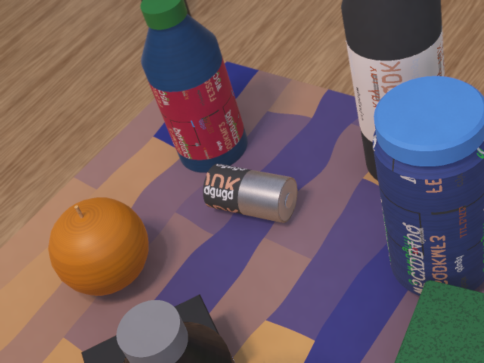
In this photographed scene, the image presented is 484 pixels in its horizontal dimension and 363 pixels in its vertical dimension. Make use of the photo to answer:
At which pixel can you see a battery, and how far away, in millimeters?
[250, 193], 525 millimeters

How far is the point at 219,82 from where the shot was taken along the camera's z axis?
0.546 meters

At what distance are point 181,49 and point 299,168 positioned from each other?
0.428 ft

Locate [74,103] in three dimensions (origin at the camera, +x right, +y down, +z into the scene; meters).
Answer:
(-0.398, -0.184, 1.775)

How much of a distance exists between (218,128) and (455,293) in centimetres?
22.3

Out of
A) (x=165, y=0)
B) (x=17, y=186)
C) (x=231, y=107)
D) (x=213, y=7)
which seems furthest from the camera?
(x=213, y=7)

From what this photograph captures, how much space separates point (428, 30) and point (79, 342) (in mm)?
304

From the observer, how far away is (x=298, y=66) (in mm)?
1677

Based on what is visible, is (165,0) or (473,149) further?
(165,0)

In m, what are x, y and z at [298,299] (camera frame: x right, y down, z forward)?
(0.037, 0.078, 0.490)

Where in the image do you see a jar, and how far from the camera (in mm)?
(432, 181), 384 mm

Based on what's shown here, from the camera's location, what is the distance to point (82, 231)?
49.1cm

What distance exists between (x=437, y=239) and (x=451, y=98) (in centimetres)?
8.0

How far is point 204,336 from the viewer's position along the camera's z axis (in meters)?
0.360

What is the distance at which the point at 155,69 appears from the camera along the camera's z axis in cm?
52.8

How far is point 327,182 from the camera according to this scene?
0.556 m

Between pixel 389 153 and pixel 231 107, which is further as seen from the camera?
pixel 231 107

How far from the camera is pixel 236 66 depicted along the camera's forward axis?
681 millimetres

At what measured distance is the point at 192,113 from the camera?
0.549m
